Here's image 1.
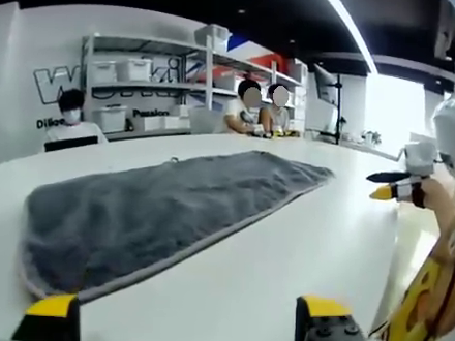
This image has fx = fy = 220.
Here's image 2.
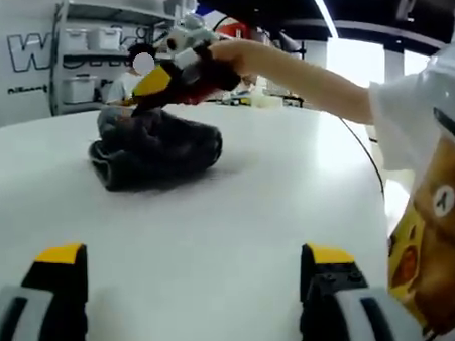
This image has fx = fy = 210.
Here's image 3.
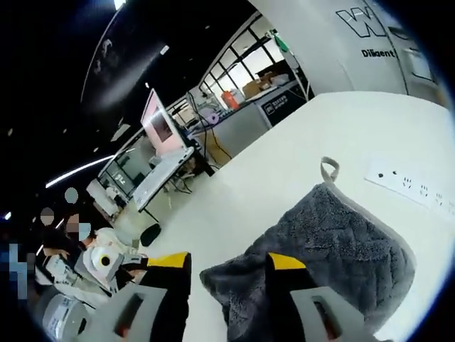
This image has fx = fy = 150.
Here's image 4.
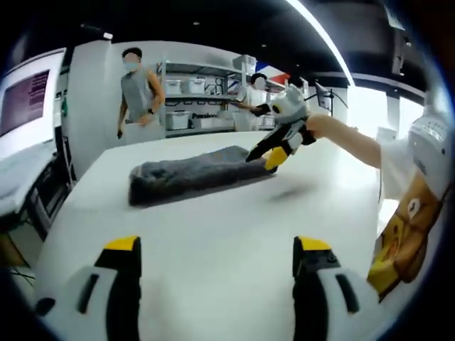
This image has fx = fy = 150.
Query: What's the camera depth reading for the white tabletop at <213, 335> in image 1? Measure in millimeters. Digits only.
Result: 117
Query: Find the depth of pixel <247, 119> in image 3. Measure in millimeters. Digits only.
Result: 1752
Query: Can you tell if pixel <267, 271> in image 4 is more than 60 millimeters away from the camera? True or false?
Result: True
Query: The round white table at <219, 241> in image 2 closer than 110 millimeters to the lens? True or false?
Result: False
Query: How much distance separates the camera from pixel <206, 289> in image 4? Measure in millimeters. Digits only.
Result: 115
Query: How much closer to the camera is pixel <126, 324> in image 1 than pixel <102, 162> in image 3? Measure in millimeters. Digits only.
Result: 4256
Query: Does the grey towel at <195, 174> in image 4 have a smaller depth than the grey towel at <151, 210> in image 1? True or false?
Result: False
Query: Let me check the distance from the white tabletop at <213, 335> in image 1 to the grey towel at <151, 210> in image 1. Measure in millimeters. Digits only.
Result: 190
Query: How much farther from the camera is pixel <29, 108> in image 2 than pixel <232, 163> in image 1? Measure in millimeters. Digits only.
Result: 855
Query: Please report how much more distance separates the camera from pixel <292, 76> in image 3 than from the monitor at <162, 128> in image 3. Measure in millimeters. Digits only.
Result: 1222
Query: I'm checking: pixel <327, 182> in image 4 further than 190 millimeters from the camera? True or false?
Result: True
